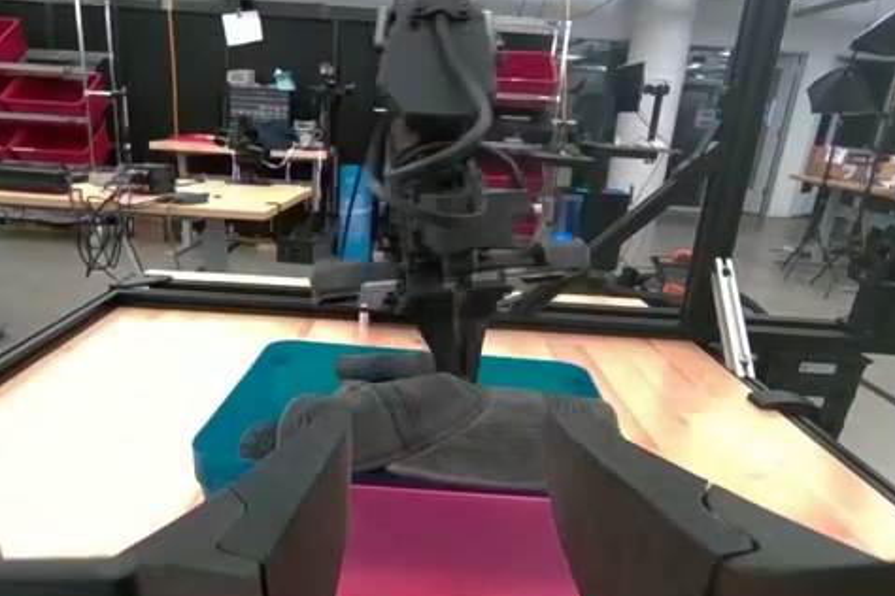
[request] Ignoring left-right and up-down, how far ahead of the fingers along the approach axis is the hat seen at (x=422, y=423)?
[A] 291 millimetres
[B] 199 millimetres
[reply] B
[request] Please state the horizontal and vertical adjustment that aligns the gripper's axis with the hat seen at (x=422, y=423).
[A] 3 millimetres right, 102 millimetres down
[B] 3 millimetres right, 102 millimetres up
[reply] A
